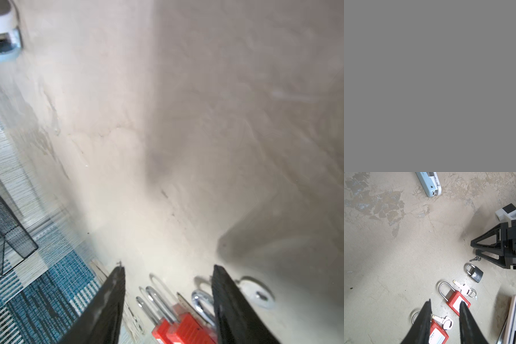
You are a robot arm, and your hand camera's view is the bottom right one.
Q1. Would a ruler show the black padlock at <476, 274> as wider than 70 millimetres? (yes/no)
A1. No.

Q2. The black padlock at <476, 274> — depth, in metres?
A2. About 0.291 metres.

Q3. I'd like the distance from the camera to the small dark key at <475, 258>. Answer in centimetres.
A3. About 31.0 centimetres.

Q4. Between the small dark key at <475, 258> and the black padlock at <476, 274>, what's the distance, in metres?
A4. About 0.041 metres.

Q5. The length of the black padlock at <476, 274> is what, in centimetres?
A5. About 5.1 centimetres.

